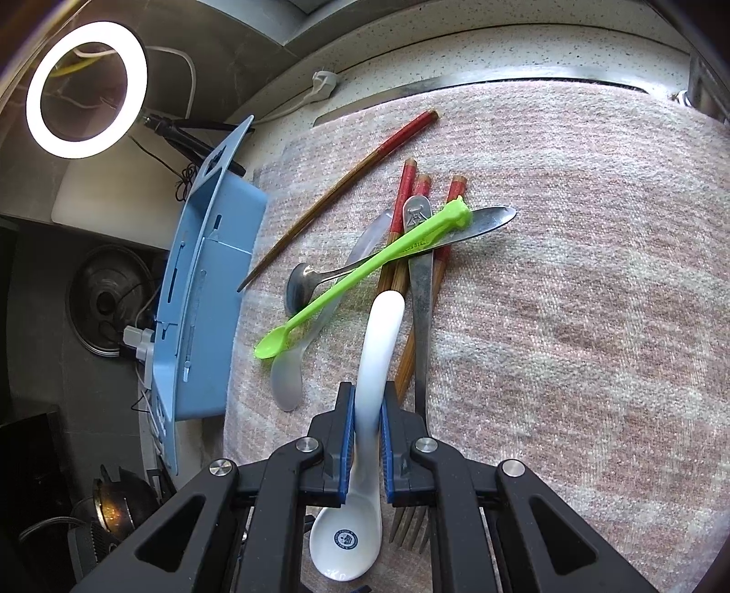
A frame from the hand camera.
In this image, which is closer: point (346, 154) or the blue bin at (200, 292)? Tell me briefly.

Of point (346, 154) and the blue bin at (200, 292), the camera is closer to point (346, 154).

In this image, which is closer: point (366, 131) or point (449, 393)? Tell me briefly.

Of point (366, 131) and point (449, 393), the camera is closer to point (449, 393).

In this image, which is closer: point (159, 152) or point (232, 140)? Tell me briefly.

Of point (159, 152) and point (232, 140), the camera is closer to point (232, 140).

What's the distance from my viewpoint to point (294, 209)? (Unit: cm) Tell me briefly.

In camera coordinates, point (294, 209) has a depth of 20.9 centimetres.

Give the depth of point (195, 285) relative to the camera. (Unit: cm) Tell me briefly.

The range from the camera to point (195, 285) is 21.0 centimetres.

